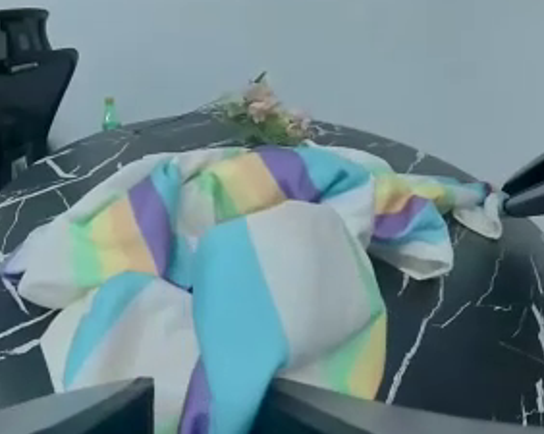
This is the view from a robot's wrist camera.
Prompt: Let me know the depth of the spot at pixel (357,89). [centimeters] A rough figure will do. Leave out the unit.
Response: 92

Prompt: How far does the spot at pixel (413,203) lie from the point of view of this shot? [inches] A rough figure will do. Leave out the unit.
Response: 10

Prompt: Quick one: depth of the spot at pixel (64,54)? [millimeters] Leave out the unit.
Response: 717

